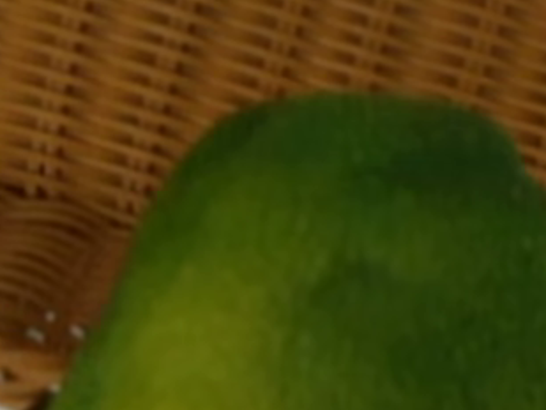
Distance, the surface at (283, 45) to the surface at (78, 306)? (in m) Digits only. 0.082
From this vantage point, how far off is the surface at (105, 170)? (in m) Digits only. 0.264
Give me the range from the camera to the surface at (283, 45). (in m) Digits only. 0.264
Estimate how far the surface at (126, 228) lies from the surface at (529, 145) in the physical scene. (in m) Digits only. 0.102
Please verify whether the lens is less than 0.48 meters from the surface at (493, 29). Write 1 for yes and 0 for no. 1
